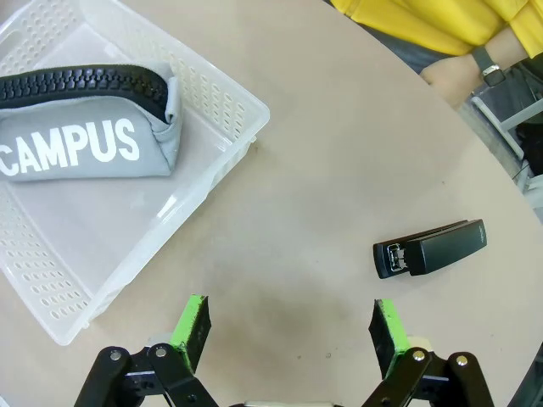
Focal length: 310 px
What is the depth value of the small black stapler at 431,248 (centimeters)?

Depth: 20.2 cm.

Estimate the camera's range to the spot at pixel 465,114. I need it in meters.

Close to 1.133 m.

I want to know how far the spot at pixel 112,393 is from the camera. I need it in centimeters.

I'd estimate 7.4 cm.

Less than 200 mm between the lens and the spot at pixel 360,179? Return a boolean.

false

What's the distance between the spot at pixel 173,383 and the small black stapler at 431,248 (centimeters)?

Looks like 19.3 cm.

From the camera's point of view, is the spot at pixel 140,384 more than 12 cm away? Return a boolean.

false

